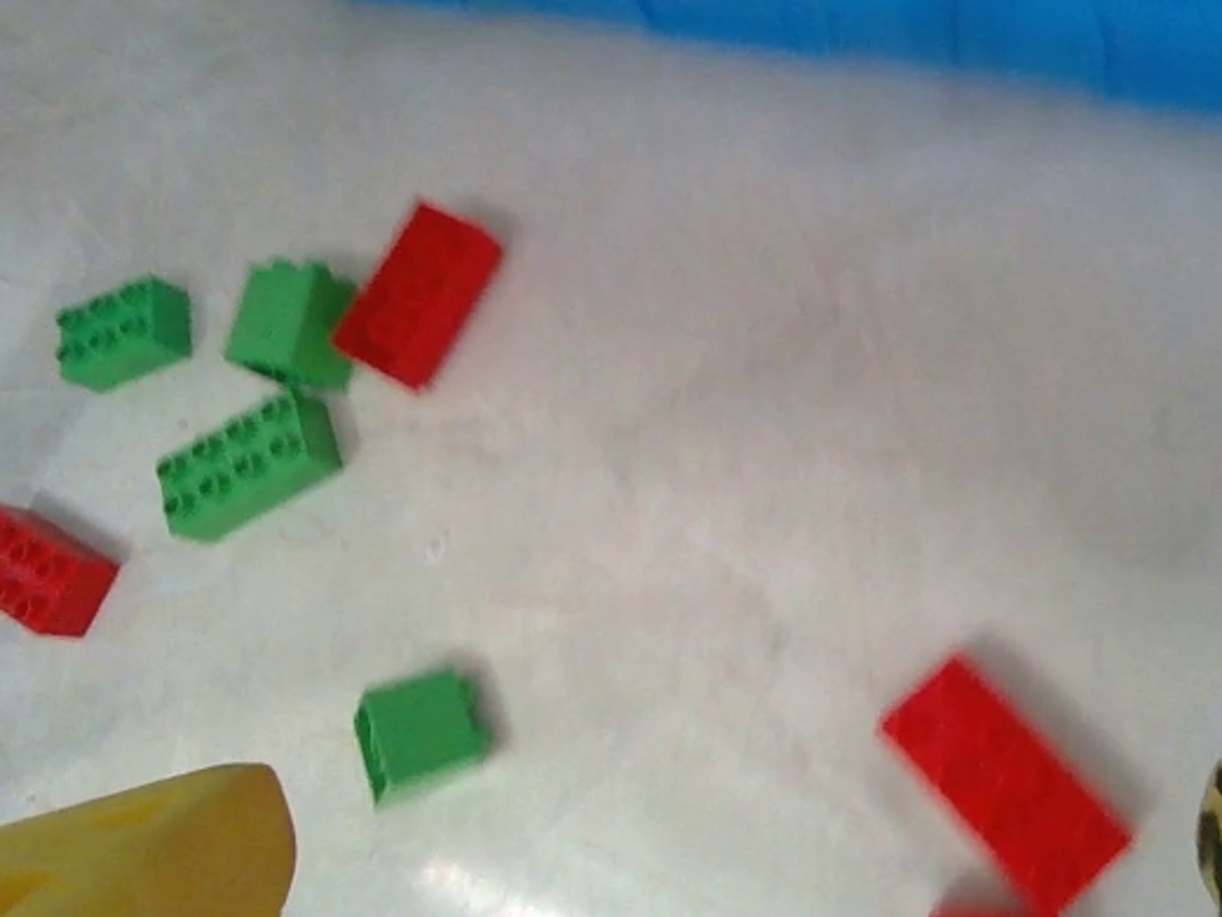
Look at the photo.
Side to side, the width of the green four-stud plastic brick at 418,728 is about 35 mm.
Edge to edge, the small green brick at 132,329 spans 35 mm.
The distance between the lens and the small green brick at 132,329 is 368 mm.
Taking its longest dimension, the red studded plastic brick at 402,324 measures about 61 mm.
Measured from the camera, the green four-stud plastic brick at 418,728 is 285 mm away.
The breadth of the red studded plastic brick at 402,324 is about 36 mm.
